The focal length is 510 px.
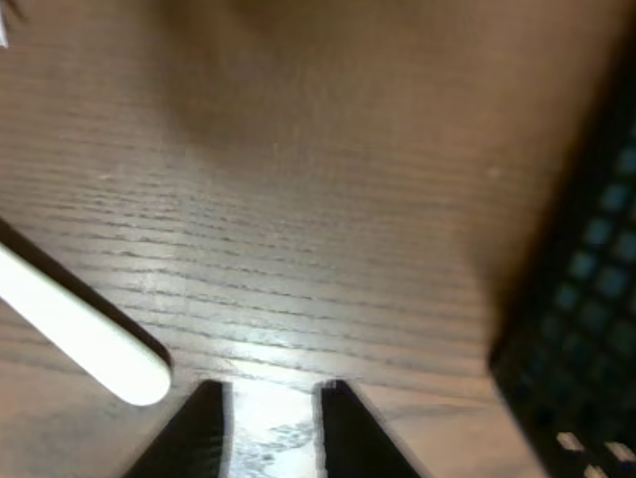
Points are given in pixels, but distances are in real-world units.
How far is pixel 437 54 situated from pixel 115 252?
0.430 feet

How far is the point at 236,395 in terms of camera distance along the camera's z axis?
20.3 cm

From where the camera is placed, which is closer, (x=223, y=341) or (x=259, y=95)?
(x=259, y=95)

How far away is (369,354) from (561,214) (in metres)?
0.09

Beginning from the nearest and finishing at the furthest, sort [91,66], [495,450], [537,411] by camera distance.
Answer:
[91,66], [537,411], [495,450]

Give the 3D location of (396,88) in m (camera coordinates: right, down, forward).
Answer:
(0.026, -0.051, 0.177)

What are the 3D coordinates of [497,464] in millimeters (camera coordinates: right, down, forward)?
(78, 100, 237)

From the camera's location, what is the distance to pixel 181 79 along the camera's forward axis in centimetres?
16.3

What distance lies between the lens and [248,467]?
0.704 feet

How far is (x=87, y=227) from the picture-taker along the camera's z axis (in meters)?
0.17

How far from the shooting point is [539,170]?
0.20 meters

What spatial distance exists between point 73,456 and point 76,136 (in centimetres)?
12.9

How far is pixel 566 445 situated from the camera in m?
0.16

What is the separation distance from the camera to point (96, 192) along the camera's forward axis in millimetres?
168

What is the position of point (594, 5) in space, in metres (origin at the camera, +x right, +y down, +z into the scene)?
(0.093, -0.079, 0.181)

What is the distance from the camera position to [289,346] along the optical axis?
0.20m

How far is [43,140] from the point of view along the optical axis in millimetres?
160

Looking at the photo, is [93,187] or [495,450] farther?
[495,450]

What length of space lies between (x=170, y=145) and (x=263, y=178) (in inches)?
1.33

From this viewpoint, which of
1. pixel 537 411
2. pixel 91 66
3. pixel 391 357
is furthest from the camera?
pixel 391 357

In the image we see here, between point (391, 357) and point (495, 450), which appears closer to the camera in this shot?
point (391, 357)

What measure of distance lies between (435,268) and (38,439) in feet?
0.56

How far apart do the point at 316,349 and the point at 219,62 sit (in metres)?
0.11
